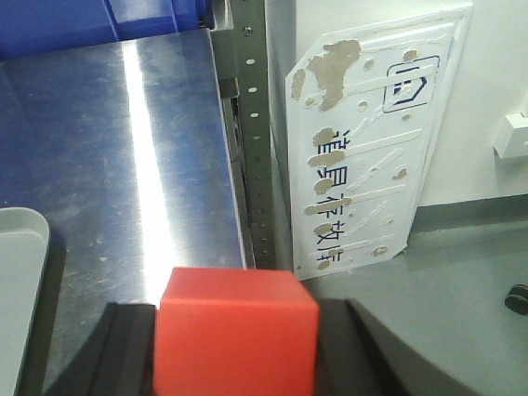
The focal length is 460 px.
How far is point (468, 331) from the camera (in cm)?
104.6
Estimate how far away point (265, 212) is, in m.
0.956
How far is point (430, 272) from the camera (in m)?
1.151
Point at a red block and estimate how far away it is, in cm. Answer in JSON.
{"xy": [237, 329], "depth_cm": 8.9}
